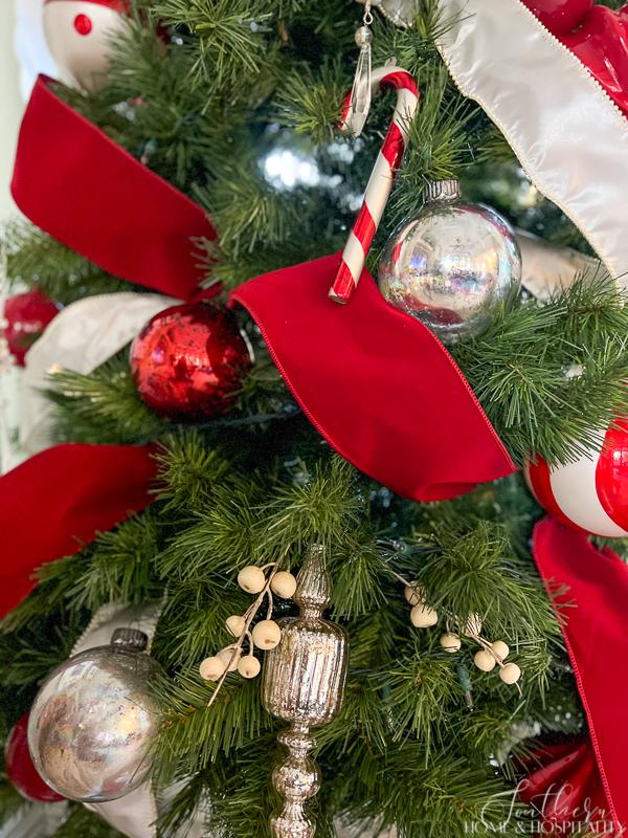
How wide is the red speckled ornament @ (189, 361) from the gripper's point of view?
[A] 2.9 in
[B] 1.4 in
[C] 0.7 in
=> [A]
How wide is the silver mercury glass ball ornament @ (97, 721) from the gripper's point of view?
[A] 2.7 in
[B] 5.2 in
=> [A]
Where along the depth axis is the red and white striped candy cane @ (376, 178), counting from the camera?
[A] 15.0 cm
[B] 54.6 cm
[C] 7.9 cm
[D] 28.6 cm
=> [B]
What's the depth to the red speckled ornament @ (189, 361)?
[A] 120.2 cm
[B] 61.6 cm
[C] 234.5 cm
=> [B]
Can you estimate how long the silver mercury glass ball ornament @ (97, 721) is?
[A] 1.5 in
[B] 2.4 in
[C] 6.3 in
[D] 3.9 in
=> [D]
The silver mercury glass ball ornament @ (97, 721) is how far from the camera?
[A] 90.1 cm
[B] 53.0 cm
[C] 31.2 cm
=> [B]
